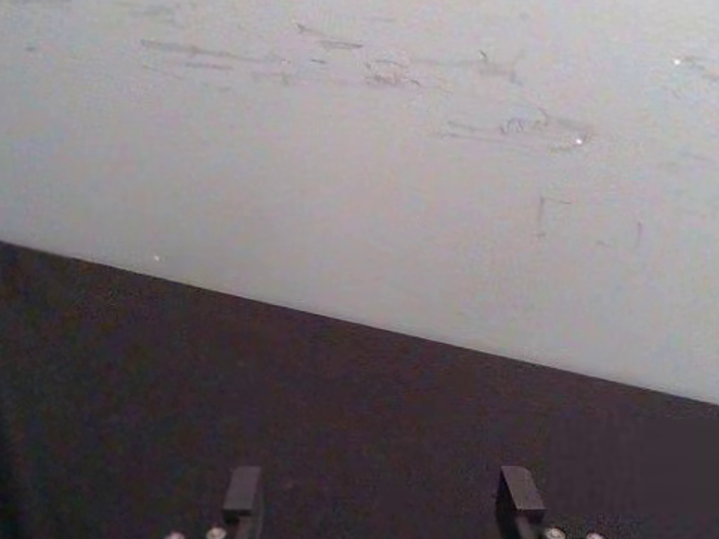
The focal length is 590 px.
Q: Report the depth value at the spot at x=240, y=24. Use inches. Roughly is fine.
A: 14
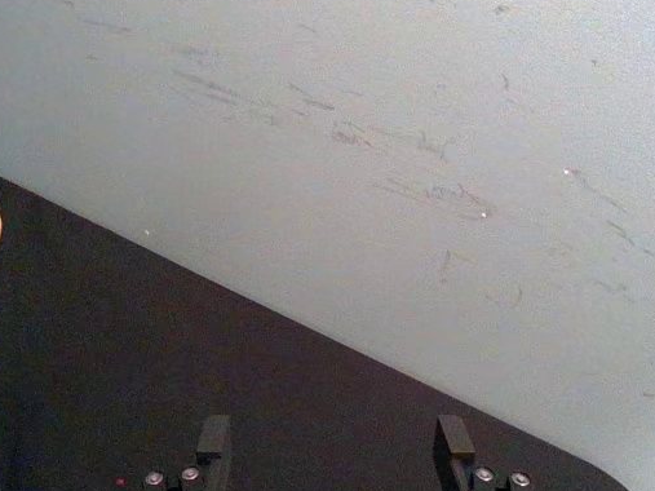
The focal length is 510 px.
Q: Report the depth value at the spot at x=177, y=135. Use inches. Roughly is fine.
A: 17
